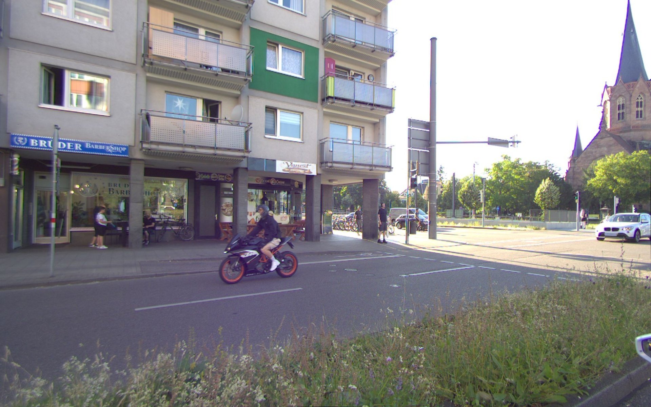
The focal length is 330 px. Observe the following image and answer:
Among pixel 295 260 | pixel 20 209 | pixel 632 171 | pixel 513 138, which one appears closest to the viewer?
pixel 295 260

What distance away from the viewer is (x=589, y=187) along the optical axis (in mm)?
72154

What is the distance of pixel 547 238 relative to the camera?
1848 cm

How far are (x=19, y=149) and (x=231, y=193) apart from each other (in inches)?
273

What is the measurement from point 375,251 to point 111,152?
9888 millimetres

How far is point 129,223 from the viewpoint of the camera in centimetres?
1182

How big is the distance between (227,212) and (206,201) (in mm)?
1100

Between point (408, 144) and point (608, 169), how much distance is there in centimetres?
7297

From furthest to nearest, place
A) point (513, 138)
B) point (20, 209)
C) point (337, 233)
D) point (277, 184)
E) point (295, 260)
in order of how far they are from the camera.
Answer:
point (513, 138)
point (337, 233)
point (277, 184)
point (20, 209)
point (295, 260)

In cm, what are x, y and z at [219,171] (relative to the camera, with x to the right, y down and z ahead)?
(-527, -162, 1618)

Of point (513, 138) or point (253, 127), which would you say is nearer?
point (253, 127)

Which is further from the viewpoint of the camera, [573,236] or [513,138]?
[513,138]

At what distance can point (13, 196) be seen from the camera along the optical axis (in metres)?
11.2

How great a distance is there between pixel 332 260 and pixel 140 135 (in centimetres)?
801

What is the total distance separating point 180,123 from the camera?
11.8m

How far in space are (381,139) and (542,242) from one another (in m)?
9.41

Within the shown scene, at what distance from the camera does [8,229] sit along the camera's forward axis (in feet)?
36.2

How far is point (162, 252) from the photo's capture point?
1073 cm

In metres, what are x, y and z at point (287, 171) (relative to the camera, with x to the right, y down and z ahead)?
(-1.99, -1.61, 16.24)

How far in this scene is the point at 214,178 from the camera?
16020 mm

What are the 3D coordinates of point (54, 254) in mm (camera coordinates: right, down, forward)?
(-8011, 1368, 9778)

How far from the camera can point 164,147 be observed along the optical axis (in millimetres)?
11627

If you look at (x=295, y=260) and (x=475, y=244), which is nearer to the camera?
(x=295, y=260)
